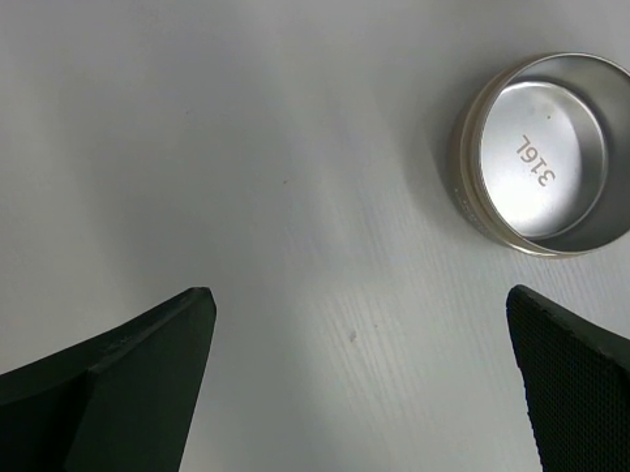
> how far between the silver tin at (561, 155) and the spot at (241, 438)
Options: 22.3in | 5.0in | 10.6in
10.6in
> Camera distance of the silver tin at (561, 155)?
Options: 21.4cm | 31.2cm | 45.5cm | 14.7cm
31.2cm
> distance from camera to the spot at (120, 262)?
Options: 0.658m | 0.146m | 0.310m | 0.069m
0.310m
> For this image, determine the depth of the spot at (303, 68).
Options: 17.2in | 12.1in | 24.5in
12.1in
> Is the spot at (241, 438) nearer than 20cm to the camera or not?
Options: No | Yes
No
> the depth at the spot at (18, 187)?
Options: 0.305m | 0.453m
0.305m
